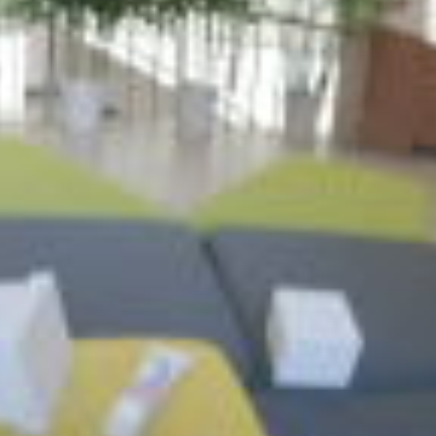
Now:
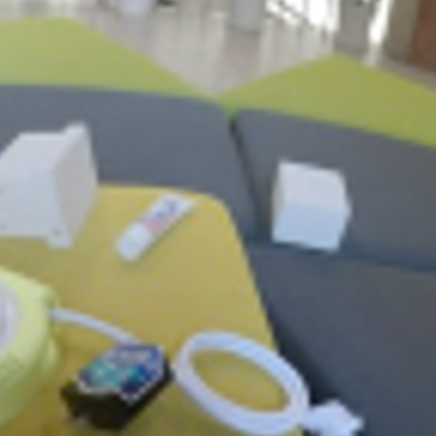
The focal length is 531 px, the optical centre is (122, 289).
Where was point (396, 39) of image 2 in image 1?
[344, 127]
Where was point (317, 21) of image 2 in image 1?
[264, 119]
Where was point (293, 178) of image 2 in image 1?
[293, 308]
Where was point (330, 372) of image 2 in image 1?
out of view
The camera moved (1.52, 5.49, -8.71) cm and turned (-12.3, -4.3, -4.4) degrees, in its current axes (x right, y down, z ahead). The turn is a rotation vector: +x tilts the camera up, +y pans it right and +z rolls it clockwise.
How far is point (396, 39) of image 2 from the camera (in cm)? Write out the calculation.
Same point in image 1: (344, 127)
Lens distortion: too large to triangulate
Estimated depth ≈ 390.4 cm
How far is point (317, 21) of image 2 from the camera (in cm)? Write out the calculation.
Same point in image 1: (264, 119)
Lens distortion: too large to triangulate
Estimated depth ≈ 429.0 cm
